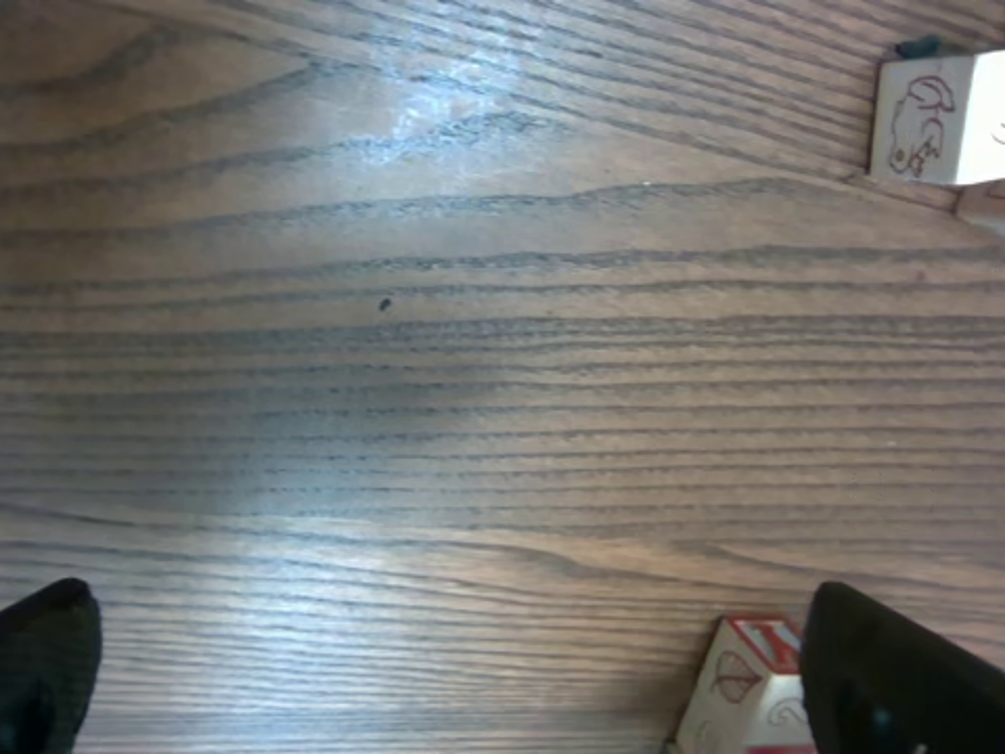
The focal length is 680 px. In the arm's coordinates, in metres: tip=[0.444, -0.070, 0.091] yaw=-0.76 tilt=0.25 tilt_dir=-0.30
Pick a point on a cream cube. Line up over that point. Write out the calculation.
Cream cube: at (970, 107)
Where the gripper would land: (356, 384)
Error right in the image ≈ 0.145 m
Error up in the image ≈ 0.071 m
Image right, in the arm's axes = (cos(yaw), sin(yaw)) = (cos(-0.76), sin(-0.76)) = (0.725, -0.689)
Image up, in the arm's axes = (-sin(yaw), cos(yaw)) = (0.689, 0.725)
Move = error right × image right + error up × image up = 0.145 × (0.725, -0.689) + 0.071 × (0.689, 0.725) = (0.154, -0.048) m
Goal = tip + move = (0.444, -0.070) + (0.154, -0.048) = (0.598, -0.118) m
Distance to move = √(0.154² + (-0.048)²) = 0.161 m
Lined up before the move (within 0.02 m)? 0.161 ≥ 0.02, so no
